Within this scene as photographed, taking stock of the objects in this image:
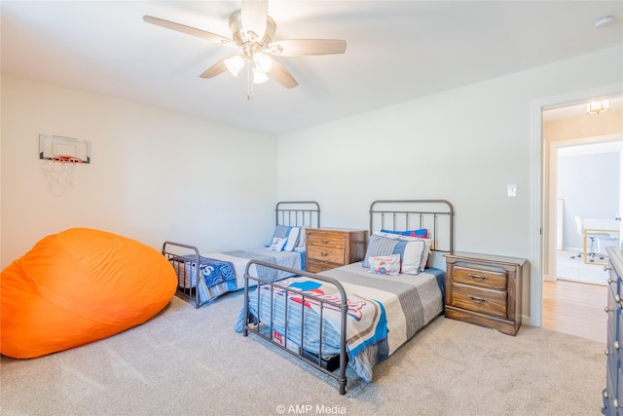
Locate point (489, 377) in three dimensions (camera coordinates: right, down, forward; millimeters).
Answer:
(1202, 1146, 1861)

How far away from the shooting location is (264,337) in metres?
2.26

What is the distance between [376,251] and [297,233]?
4.95ft

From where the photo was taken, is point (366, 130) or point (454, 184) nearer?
point (454, 184)

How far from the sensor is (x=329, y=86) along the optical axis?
303 cm

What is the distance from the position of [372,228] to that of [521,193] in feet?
5.59

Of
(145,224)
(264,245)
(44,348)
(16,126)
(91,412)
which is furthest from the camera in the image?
(264,245)

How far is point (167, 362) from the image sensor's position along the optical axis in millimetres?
2023

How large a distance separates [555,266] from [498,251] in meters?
2.29

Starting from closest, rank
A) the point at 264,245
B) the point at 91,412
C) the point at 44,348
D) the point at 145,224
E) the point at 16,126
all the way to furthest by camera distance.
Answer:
1. the point at 91,412
2. the point at 44,348
3. the point at 16,126
4. the point at 145,224
5. the point at 264,245

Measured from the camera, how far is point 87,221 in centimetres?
320

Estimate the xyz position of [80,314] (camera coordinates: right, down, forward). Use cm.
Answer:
(-183, 84, 217)

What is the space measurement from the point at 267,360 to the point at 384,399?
865 millimetres

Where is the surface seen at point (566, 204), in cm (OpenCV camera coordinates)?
(686, -10, 741)

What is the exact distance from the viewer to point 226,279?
10.8 ft

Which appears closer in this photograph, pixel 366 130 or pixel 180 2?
pixel 180 2

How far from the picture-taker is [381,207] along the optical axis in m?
3.75

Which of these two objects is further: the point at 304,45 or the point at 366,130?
the point at 366,130

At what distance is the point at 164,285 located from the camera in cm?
278

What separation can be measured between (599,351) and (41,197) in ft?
17.6

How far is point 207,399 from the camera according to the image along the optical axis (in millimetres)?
1651

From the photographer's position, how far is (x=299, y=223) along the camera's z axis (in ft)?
16.0

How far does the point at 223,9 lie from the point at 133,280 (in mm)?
2347
